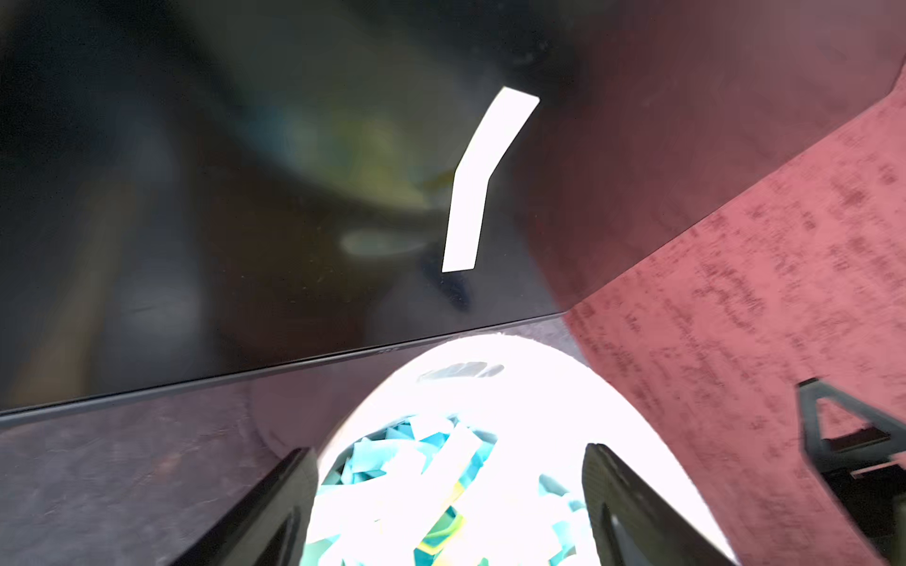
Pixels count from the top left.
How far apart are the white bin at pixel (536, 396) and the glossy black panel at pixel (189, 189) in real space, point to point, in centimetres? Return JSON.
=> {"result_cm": 23.4}
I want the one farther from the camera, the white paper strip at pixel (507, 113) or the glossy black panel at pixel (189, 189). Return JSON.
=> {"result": "white paper strip"}
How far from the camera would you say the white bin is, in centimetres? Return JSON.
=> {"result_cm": 24.3}
